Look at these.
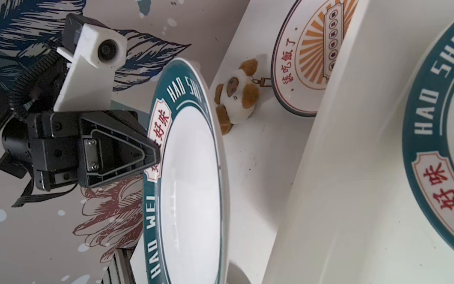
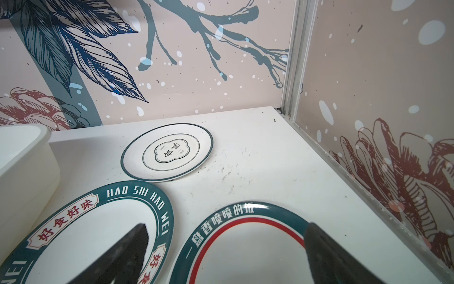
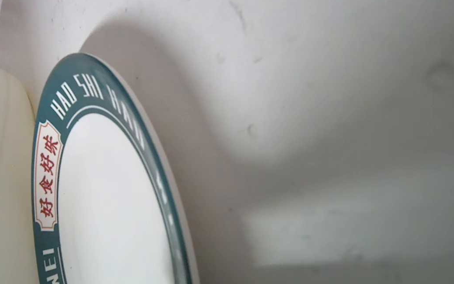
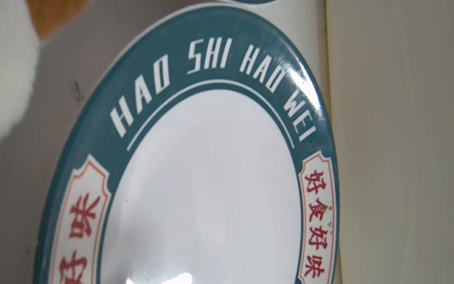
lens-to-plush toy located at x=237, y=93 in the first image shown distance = 0.37 metres
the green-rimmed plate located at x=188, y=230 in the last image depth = 0.13 metres
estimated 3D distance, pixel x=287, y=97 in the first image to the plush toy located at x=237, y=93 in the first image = 0.07 metres
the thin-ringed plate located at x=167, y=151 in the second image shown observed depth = 0.35 metres
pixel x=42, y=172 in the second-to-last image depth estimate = 0.18 metres
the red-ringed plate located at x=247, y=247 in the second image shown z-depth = 0.19 metres
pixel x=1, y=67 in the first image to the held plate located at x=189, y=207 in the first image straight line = 0.39 metres
